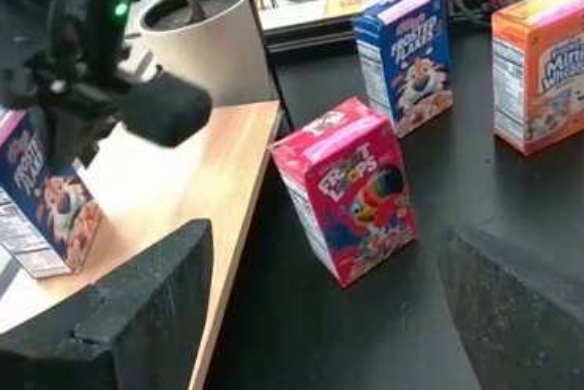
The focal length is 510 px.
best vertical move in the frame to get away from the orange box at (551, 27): down
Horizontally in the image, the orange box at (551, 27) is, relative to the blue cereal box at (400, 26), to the right.
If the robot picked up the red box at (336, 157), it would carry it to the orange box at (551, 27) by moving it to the right in the frame.
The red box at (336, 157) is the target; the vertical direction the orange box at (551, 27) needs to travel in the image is down.
